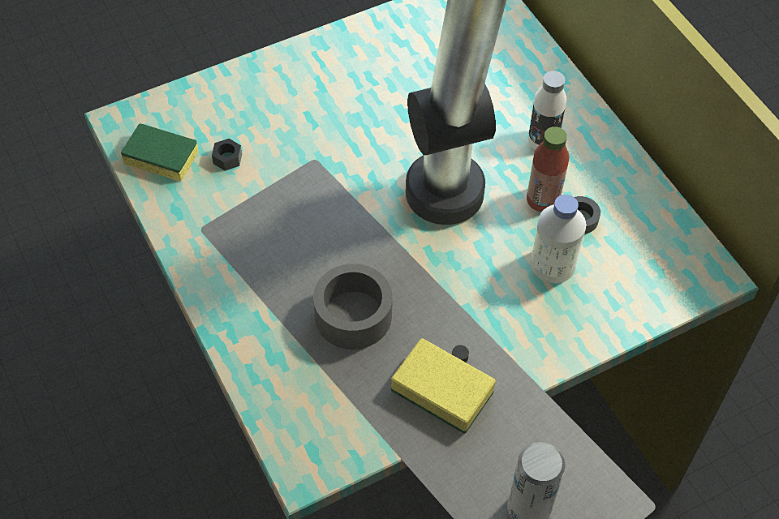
How far away does the bottle located at (558, 241) sit from the point where this was shot in meters? Answer in JSON. Answer: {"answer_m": 1.57}
Is the can located at (535, 482) nearer the camera than the surface at (106, 45), or is it the reverse? Answer in JSON. Answer: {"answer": "can located at (535, 482)"}
Find out if the sponge located at (442, 385) is farther than 0.7 meters from the camera
Answer in JSON. Answer: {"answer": true}
Depth estimate for the surface at (403, 413), please. I need it in meters. Answer in JSON. Answer: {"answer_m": 1.54}
